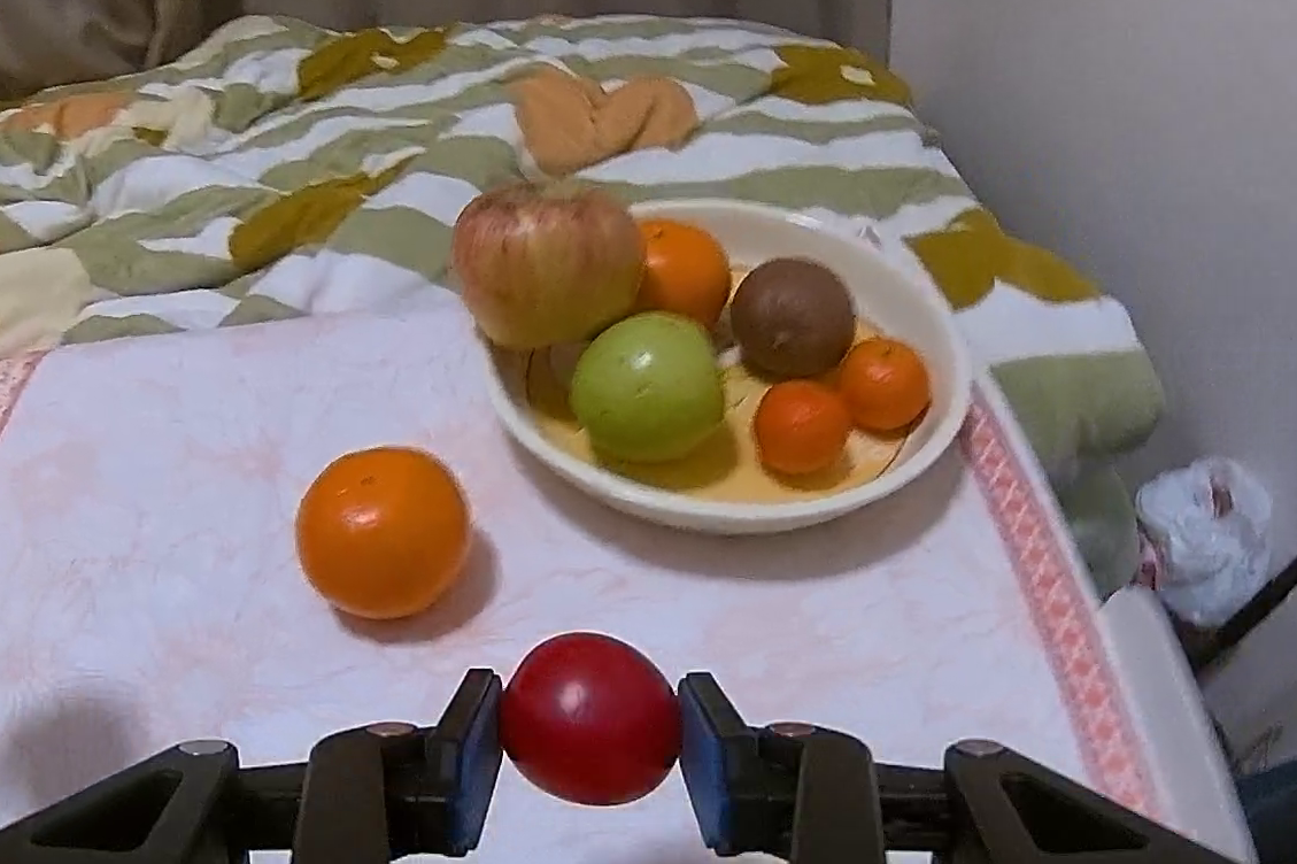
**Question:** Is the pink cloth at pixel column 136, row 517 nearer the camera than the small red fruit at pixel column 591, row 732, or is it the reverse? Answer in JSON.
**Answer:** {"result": "small red fruit"}

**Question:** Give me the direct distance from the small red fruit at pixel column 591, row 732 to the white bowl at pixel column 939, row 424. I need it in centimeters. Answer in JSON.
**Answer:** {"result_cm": 22.9}

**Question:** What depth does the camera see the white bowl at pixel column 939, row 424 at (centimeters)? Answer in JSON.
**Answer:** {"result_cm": 30.3}

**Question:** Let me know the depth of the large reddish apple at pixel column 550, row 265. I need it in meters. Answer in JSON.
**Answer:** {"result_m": 0.290}

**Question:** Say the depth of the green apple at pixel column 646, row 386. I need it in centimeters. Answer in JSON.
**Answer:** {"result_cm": 29.7}

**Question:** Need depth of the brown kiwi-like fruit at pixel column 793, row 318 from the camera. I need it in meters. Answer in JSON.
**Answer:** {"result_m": 0.333}

